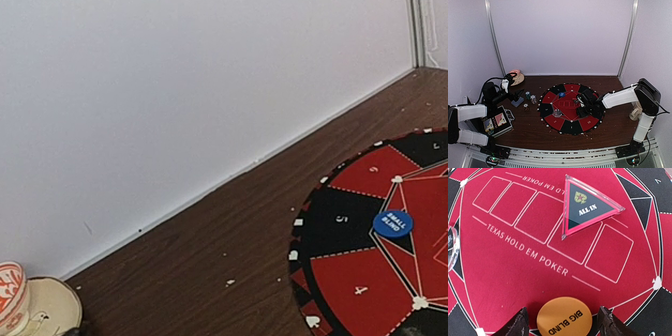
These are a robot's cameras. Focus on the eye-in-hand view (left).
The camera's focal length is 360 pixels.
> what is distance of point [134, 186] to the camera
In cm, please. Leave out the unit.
52.2
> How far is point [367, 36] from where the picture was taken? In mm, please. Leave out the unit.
710
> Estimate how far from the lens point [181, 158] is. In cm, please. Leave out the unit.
55.3
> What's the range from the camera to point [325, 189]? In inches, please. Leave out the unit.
19.3
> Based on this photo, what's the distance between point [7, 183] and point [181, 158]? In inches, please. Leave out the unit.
10.3
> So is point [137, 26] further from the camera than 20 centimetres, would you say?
Yes.
